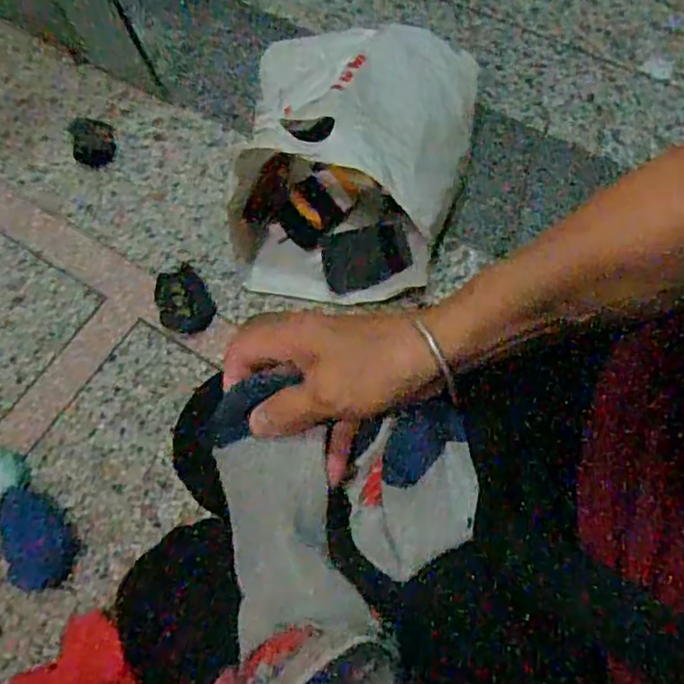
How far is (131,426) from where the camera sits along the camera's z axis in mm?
906

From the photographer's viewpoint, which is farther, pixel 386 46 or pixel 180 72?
pixel 180 72

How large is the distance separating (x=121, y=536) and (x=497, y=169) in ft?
2.476

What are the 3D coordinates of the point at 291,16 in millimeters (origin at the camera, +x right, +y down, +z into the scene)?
(-96, -633, 1155)

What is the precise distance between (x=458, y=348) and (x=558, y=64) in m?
0.921

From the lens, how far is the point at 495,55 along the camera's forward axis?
1057 millimetres

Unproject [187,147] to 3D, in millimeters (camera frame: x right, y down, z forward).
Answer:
(-269, -345, 1075)

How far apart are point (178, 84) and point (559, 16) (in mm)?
705

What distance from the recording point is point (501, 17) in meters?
1.095

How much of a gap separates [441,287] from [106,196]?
0.587 metres

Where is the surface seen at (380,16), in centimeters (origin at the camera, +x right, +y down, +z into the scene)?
(7.7, -65.3, 118.1)

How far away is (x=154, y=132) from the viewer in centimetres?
109.3

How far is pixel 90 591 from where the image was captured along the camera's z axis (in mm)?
836

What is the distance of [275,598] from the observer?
356 millimetres

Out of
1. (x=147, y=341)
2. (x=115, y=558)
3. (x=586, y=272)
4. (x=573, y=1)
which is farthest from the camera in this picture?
(x=573, y=1)

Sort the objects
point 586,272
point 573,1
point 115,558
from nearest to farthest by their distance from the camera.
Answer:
point 586,272 → point 115,558 → point 573,1

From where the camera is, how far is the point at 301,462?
1.219ft

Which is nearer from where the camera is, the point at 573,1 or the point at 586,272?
the point at 586,272

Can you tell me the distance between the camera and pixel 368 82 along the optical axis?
86.1 centimetres

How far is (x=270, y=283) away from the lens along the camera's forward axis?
0.955m

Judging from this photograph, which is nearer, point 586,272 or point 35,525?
point 586,272

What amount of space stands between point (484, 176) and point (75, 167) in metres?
0.694

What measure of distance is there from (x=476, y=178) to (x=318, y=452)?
673 mm
